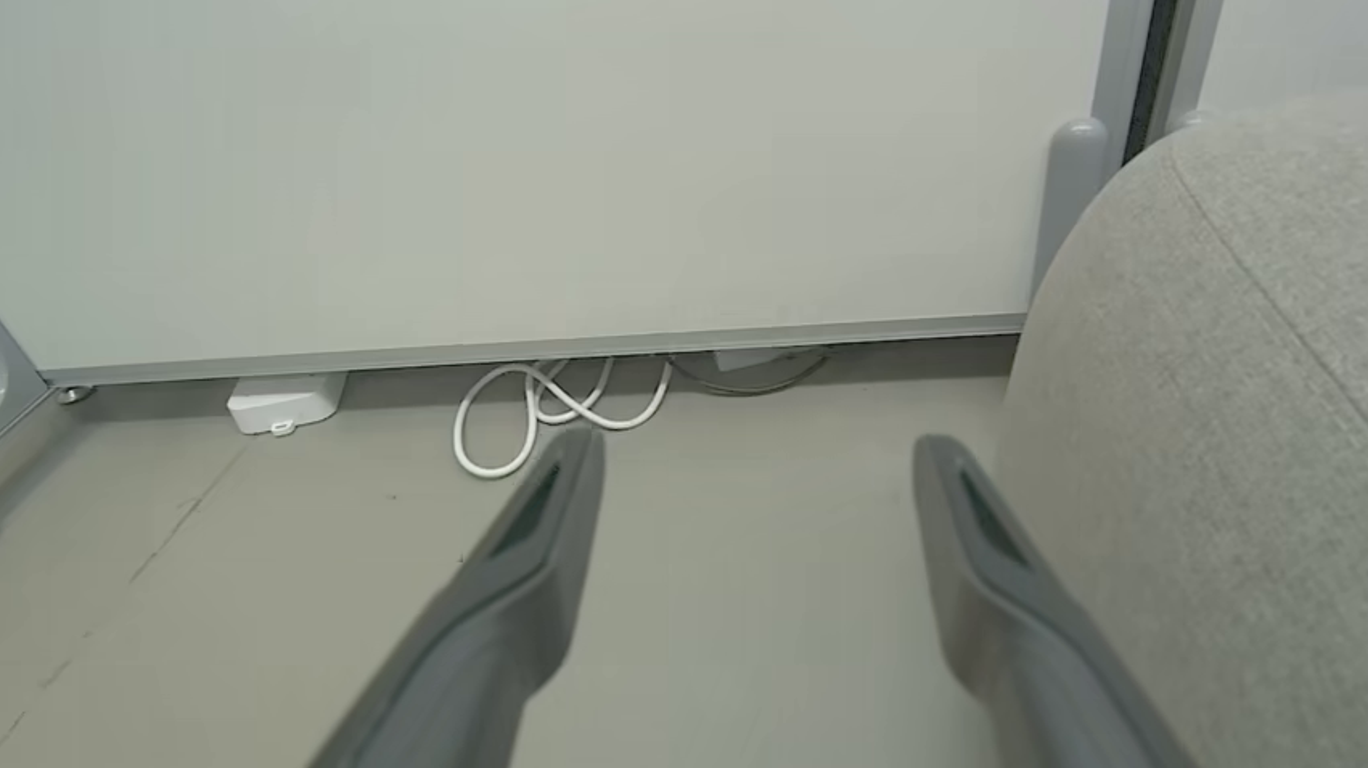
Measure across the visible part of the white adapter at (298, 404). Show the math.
Physical size ≈ 9.9 cm
Edge pixels: (229, 409), (338, 402)
Apparent size = √((338 - 229)² + (409 - 402)²) = 109 px
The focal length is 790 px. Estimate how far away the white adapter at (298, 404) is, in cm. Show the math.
Depth = focal length · physical size / apparent size = 790 · 9.9 / 109 = 71.8 cm
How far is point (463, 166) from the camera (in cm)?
59.2
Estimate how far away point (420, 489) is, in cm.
67.5
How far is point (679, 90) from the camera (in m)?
0.554
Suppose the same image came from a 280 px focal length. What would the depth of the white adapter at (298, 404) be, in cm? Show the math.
Depth = focal length · physical size / apparent size = 280 · 9.9 / 109 = 25.4 cm
